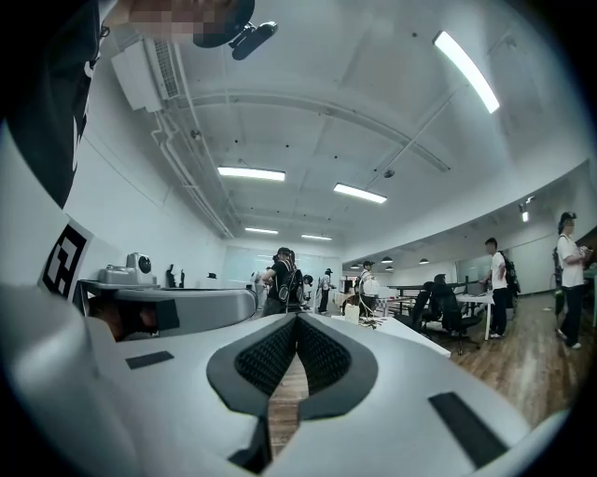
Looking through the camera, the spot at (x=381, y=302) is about 9 ft away.
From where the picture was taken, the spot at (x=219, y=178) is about 8 ft away.
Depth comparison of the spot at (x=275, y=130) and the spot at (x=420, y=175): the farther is the spot at (x=420, y=175).
